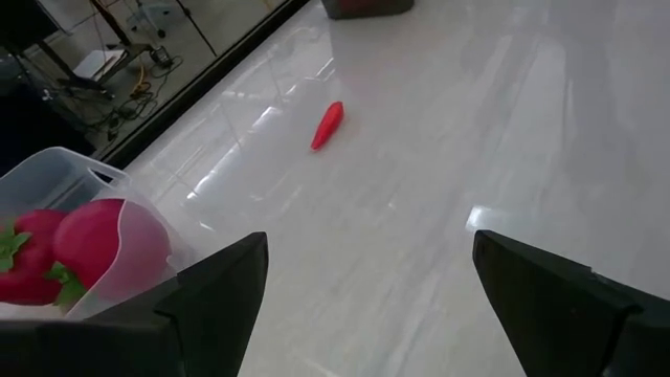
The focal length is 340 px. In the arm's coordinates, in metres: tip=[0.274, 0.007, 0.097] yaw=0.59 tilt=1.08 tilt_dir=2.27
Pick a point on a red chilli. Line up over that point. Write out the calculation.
Red chilli: at (327, 125)
Spot straight below the gripper: (394, 355)
Error right in the image ≈ -0.042 m
Error up in the image ≈ 0.207 m
Image right, in the arm's axes = (cos(yaw), sin(yaw)) = (cos(0.59), sin(0.59)) = (0.831, 0.556)
Image up, in the arm's axes = (-sin(yaw), cos(yaw)) = (-0.556, 0.831)
Move = error right * image right + error up * image up = -0.042 * (0.831, 0.556) + 0.207 * (-0.556, 0.831) = (-0.150, 0.149) m
Target = tip + move = (0.274, 0.007) + (-0.150, 0.149) = (0.124, 0.156) m
Distance to move = sqrt((-0.150)^2 + 0.149^2) = 0.211 m
Already lined up (within 0.02 m)? 0.211 >= 0.02, so no
